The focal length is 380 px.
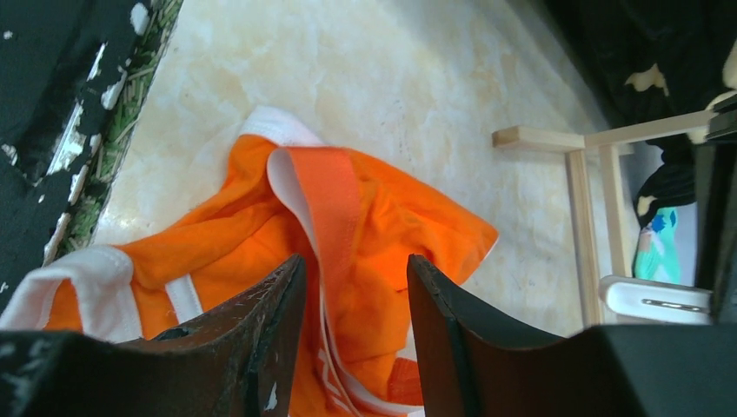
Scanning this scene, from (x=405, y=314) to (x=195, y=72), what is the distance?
14.8 cm

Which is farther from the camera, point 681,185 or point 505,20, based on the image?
point 681,185

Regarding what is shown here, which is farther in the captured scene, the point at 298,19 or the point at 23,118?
the point at 298,19

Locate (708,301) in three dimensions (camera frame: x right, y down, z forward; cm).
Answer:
(15.0, 4.0, 16.4)

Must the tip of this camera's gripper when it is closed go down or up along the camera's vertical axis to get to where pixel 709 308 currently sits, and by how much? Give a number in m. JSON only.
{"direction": "down", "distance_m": 0.023}

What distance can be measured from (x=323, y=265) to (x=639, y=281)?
0.15m

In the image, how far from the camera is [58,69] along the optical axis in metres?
0.13

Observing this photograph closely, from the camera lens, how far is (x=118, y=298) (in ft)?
0.40

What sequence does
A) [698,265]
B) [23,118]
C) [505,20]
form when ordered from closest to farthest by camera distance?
[23,118]
[698,265]
[505,20]

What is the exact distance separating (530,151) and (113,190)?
31.9 centimetres

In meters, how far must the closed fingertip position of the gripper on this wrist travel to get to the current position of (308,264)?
0.03

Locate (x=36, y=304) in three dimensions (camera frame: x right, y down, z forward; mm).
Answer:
(-100, 28, 112)

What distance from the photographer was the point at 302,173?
0.15m

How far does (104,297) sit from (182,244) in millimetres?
28

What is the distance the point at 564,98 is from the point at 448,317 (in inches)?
15.48

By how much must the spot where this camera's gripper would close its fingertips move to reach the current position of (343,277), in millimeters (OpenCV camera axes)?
(-7, 9, 19)

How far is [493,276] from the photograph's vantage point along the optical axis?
0.29m

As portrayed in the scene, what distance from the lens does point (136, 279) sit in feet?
0.41

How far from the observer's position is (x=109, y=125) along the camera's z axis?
14.1 cm

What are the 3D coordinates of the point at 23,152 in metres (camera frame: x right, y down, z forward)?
(-0.115, -0.020, 0.124)

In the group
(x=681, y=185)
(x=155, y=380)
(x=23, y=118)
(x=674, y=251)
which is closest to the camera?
(x=155, y=380)

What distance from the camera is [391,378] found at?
0.18 metres

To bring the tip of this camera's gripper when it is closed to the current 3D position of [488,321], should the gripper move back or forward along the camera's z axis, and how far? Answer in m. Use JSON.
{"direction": "back", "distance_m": 0.066}

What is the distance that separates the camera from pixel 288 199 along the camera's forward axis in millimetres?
155

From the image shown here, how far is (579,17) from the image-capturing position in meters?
0.38

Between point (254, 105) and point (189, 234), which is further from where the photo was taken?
point (254, 105)

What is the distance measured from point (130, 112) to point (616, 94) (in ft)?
1.57
